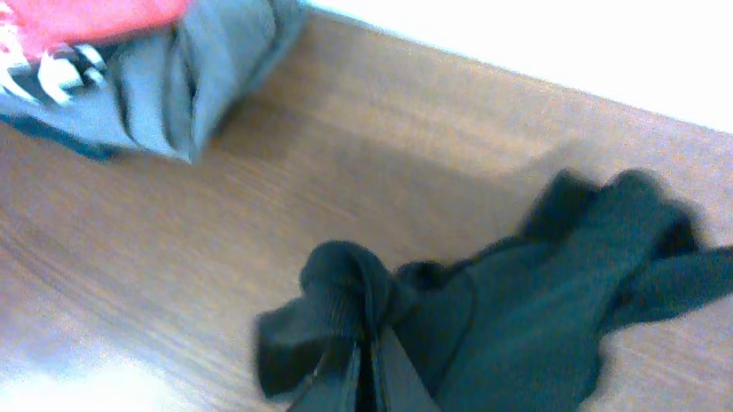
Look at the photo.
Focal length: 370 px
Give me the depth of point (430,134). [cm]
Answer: 37.3
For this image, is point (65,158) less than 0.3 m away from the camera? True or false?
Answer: False.
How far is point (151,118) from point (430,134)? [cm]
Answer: 25.7
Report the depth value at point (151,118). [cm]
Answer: 32.2
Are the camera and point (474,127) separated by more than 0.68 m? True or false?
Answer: False.
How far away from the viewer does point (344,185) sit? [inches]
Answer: 14.2
